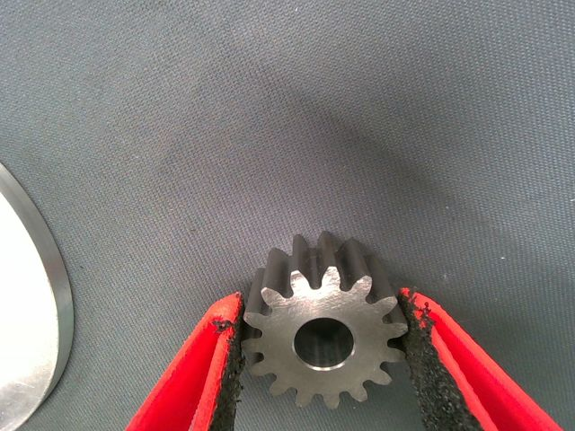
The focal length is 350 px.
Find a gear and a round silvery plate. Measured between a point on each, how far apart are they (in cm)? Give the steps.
Gear: at (326, 331), depth ≈ 9.2 cm
Round silvery plate: at (37, 312), depth ≈ 10.3 cm
Offset across the image ≈ 8.6 cm
Depth offset = 10.3 - 9.2 = 1.1 cm
Distance = √(offset across the image² + depth offset²) = √(8.6² + 1.1²) = 8.7 cm
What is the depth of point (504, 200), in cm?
9.6
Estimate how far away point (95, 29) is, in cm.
8.6
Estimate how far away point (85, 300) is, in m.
0.109
